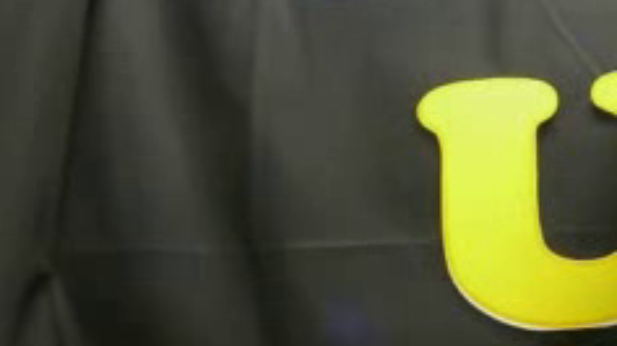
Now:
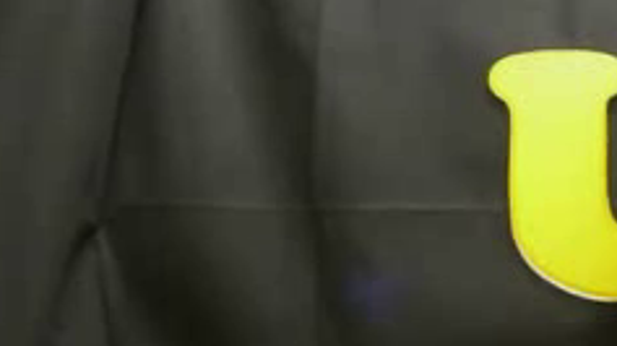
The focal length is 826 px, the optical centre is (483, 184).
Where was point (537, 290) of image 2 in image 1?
[474, 321]
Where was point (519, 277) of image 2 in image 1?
[455, 309]
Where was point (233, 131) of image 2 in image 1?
[175, 174]
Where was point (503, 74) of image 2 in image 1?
[433, 105]
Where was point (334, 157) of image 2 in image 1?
[271, 196]
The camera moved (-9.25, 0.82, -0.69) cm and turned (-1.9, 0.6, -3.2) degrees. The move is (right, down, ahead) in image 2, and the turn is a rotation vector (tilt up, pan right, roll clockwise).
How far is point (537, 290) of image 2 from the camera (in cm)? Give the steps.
Match in image 1: (474, 321)
Lens distortion: too large to triangulate
Depth ≈ 96.5 cm
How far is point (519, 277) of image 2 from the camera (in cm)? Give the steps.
Match in image 1: (455, 309)
Lens distortion: too large to triangulate
Depth ≈ 97.0 cm
